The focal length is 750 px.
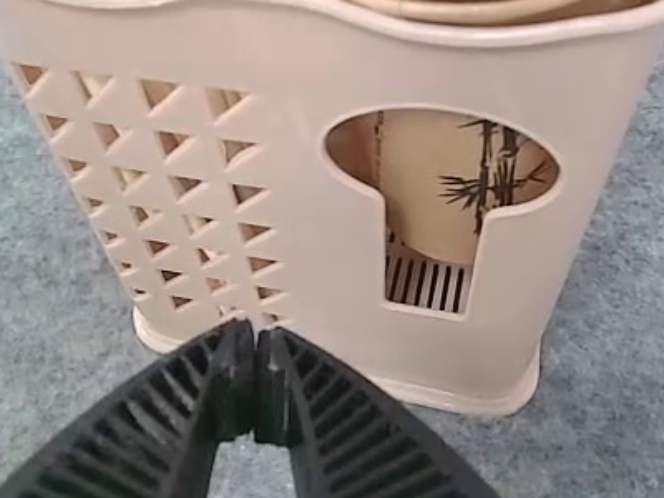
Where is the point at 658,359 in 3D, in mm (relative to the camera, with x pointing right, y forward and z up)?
(101, 243, -34)

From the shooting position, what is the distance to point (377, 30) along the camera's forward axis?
12.3 centimetres

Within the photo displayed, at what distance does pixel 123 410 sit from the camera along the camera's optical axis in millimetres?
105

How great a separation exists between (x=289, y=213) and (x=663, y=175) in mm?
167

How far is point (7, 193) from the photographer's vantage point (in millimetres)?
311

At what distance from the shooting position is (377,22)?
0.122 m

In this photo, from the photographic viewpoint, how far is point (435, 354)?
0.228 m

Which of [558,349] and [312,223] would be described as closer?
[312,223]

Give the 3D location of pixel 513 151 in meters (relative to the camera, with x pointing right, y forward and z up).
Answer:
(0.036, 0.151, 0.019)

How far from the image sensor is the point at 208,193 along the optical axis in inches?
7.08

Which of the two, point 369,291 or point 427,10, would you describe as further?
point 369,291

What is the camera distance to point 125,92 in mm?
152

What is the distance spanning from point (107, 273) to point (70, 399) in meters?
0.050

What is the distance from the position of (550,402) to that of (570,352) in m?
0.019

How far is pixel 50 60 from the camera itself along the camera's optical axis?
0.484ft

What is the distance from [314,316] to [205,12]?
0.117 meters

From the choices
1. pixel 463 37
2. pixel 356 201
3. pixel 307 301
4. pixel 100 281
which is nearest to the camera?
pixel 463 37
